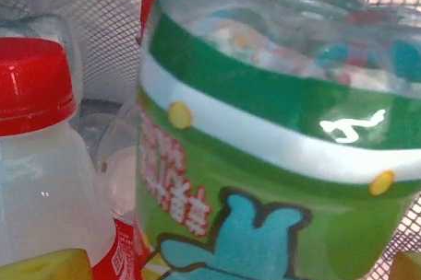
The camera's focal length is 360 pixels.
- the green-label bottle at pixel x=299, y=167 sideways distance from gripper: 1.0 centimetres right
